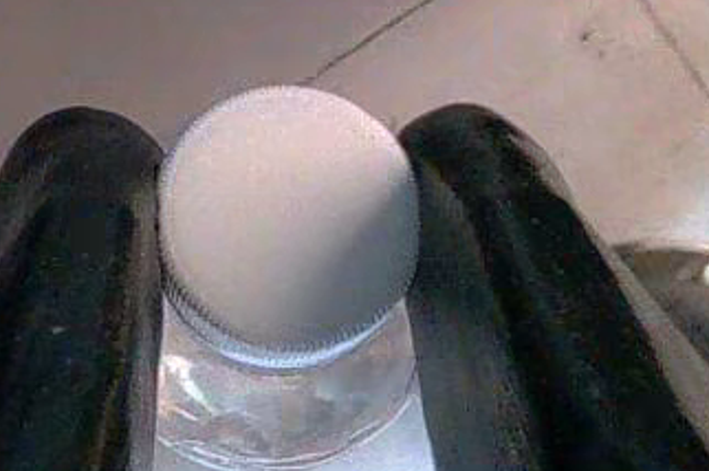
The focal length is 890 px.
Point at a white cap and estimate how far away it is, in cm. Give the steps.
Location: (287, 190)
Opposite edges: (288, 86), (288, 366)
Size in pixels = 366 - 86 = 280 px
Real size ≈ 2.9 cm
Depth = focal length * real size / size in pixels = 890 * 2.9 / 280 = 9.2 cm
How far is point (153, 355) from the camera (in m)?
0.079
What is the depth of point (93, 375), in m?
0.060
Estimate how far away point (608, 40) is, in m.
0.625
